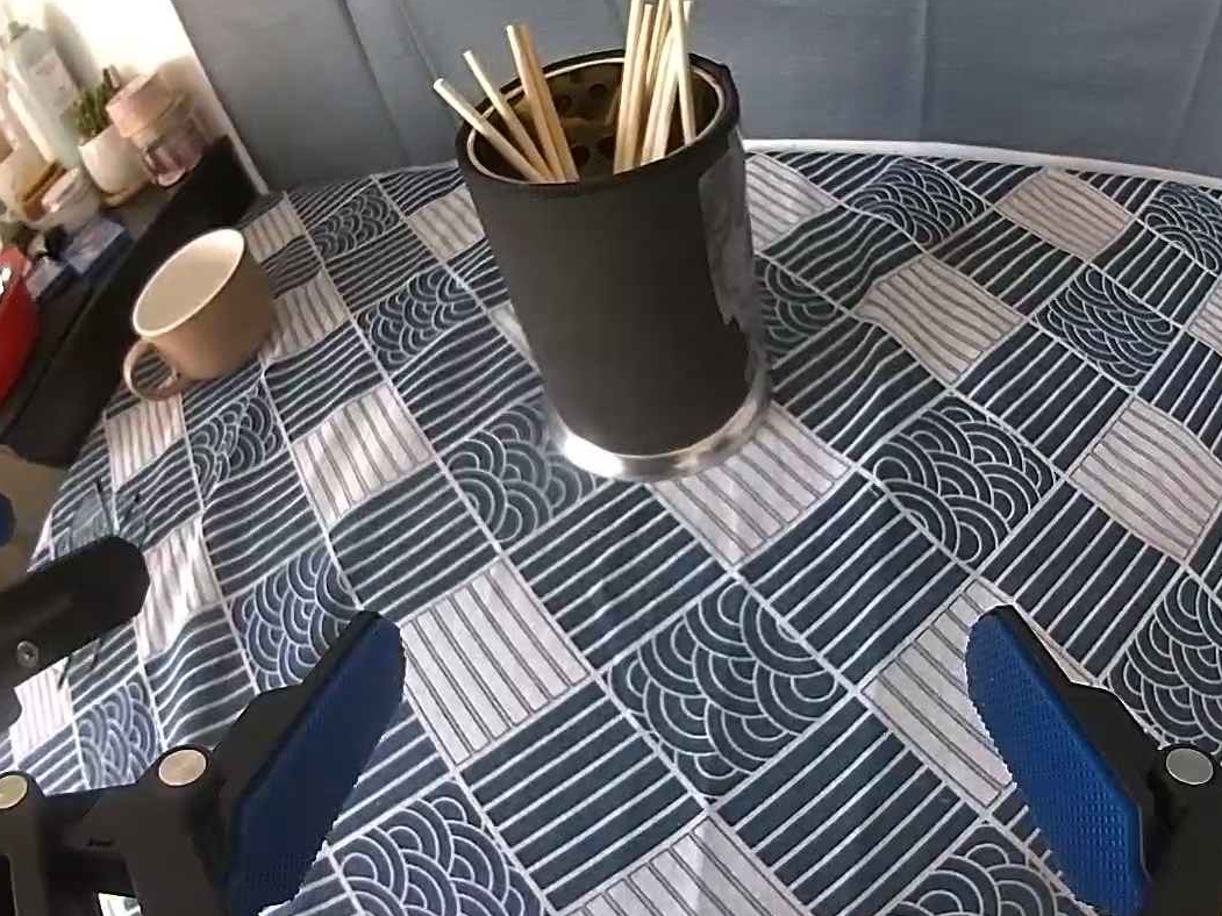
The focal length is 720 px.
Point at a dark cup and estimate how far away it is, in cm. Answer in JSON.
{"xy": [629, 276], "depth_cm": 25.7}
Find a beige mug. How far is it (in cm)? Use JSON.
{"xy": [202, 308], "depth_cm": 39.8}
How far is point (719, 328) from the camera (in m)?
0.30
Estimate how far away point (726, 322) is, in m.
0.30
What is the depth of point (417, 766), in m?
0.28
